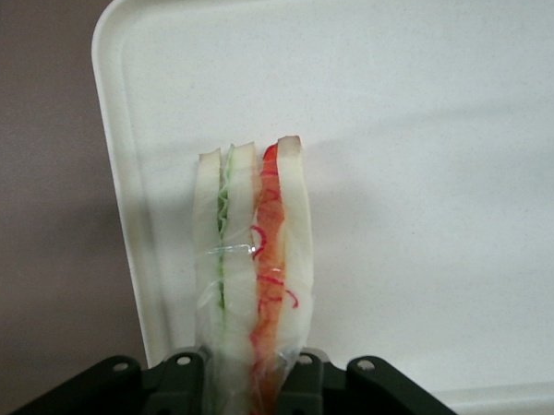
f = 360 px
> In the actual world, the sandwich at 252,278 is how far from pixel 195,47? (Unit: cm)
13.4
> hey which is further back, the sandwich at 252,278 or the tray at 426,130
tray
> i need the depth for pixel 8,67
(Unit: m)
0.203
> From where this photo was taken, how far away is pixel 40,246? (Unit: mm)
216
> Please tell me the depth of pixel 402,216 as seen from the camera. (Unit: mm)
206
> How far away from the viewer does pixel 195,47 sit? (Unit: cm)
19.6
